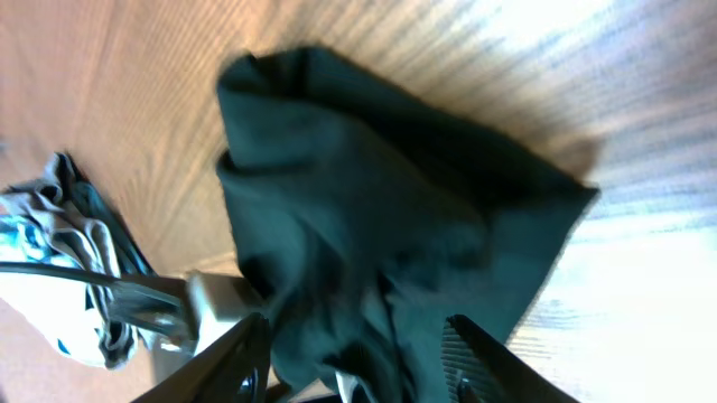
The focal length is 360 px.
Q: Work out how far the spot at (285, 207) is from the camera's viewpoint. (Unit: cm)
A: 19.8 cm
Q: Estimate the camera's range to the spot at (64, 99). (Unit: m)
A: 0.421 m
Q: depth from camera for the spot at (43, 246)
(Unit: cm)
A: 47.2 cm
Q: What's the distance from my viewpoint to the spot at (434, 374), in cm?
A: 21.1 cm
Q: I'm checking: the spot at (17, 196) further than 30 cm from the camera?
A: yes
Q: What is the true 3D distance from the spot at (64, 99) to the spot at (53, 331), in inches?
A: 13.9 in
